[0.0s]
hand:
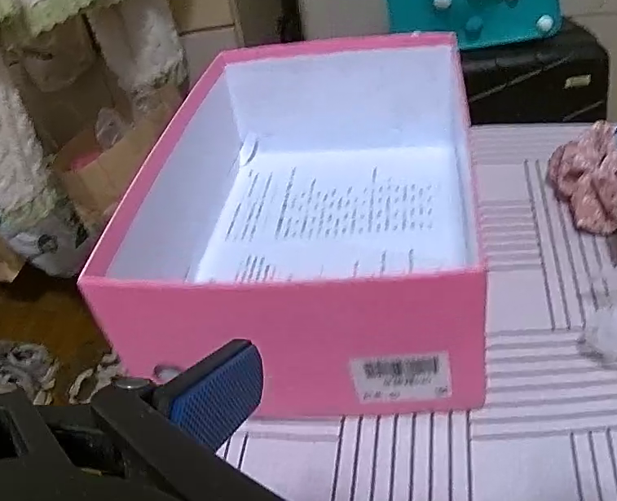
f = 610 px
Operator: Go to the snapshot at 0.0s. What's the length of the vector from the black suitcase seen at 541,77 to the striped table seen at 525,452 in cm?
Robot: 84.2
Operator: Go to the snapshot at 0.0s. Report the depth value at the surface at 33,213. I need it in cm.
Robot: 99.2
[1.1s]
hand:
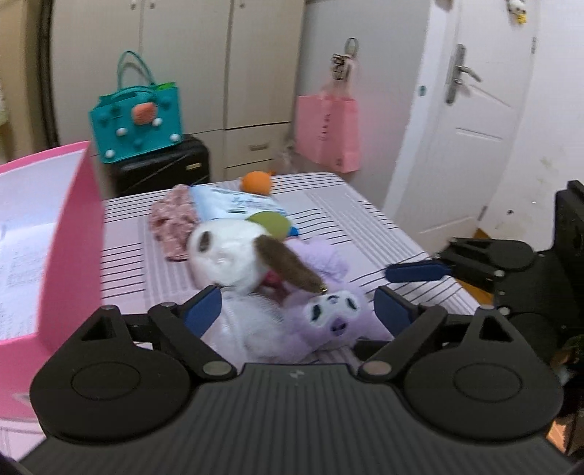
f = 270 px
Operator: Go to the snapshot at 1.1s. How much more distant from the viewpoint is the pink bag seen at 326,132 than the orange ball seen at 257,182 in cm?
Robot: 59.5
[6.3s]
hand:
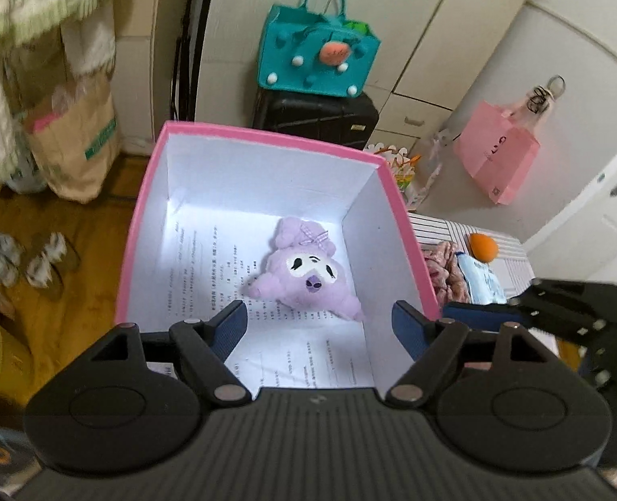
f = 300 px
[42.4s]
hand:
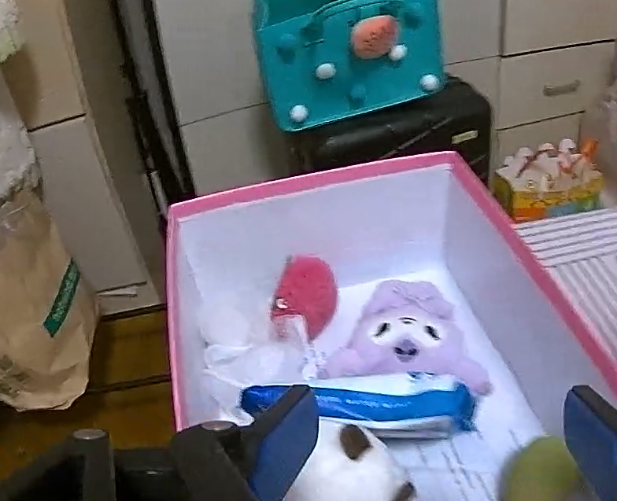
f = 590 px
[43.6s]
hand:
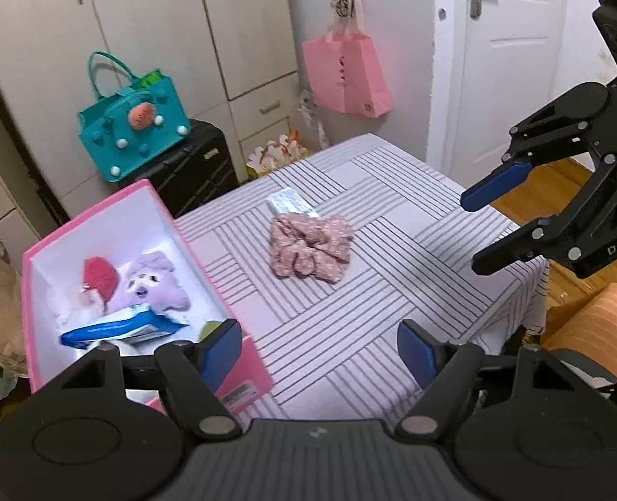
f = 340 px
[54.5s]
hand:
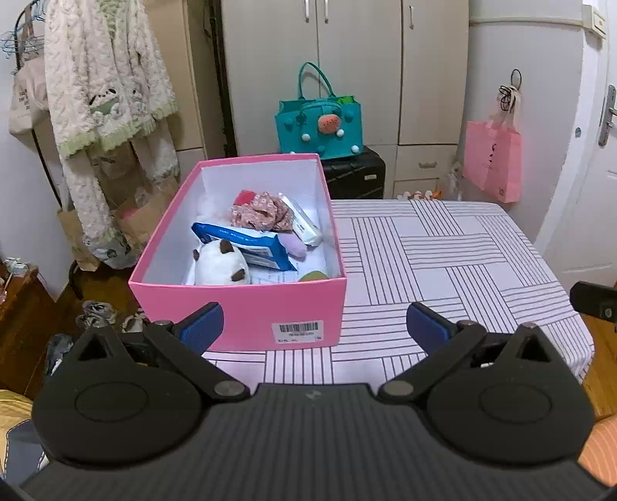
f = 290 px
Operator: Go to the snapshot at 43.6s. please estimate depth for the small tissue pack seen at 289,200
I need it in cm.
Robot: 48.1
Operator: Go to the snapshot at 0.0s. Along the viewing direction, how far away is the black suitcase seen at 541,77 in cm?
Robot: 97.2
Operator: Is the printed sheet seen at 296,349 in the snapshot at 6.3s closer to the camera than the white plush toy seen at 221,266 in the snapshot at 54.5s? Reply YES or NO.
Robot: YES
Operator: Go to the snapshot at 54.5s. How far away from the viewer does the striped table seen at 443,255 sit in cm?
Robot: 42.2
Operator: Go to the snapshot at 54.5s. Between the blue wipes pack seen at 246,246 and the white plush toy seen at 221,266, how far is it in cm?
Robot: 4.0
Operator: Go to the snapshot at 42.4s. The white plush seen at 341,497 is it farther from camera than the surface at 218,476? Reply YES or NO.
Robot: YES
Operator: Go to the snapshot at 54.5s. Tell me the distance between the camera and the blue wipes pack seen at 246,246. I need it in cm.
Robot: 34.2
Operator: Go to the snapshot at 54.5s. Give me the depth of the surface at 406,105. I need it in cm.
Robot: 111.6
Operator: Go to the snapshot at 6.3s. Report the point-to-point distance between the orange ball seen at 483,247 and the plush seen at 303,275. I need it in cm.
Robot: 29.9
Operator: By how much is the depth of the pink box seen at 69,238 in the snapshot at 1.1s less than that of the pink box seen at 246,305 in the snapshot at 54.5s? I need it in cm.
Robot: 8.9
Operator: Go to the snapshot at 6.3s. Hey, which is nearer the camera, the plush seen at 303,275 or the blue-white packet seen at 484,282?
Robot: plush
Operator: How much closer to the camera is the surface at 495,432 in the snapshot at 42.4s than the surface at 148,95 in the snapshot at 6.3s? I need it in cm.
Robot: 54.2
